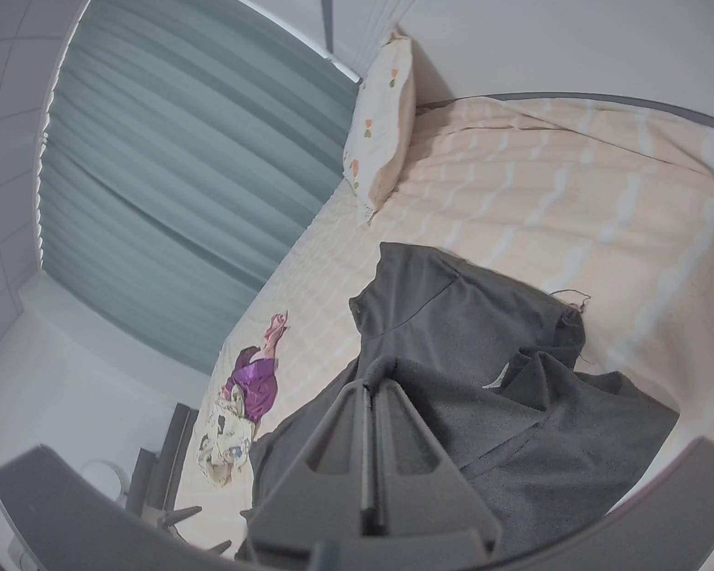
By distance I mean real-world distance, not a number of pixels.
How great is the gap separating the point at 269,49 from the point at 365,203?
4.258ft

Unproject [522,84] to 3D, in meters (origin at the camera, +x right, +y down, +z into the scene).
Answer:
(0.240, -0.282, 0.222)

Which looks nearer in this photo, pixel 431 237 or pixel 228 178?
pixel 431 237

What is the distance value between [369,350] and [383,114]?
0.46 metres

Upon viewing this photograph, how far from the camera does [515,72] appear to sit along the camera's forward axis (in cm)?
21.1

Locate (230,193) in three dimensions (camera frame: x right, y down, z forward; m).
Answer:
(-0.846, -0.591, 1.389)

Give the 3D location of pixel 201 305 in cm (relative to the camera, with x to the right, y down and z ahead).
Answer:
(-134.0, 19.9, 185.3)

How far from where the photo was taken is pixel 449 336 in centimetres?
22.4

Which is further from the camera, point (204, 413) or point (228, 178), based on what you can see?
point (228, 178)

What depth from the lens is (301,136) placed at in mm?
1258

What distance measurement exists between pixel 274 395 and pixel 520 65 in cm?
74.8

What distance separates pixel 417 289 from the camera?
29.2 cm

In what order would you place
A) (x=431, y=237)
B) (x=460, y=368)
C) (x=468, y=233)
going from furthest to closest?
1. (x=431, y=237)
2. (x=468, y=233)
3. (x=460, y=368)

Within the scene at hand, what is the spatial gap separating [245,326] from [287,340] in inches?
32.56

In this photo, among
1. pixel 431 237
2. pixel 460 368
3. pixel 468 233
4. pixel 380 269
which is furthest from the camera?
pixel 380 269

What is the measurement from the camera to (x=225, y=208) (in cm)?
144.4

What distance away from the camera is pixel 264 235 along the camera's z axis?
5.231 feet

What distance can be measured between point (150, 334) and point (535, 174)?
3033mm

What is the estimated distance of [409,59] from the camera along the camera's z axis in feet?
1.09

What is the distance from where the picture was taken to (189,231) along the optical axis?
149.6cm

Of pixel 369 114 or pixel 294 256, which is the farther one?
pixel 294 256

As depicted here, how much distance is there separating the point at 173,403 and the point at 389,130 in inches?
125.36

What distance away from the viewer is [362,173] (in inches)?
20.77
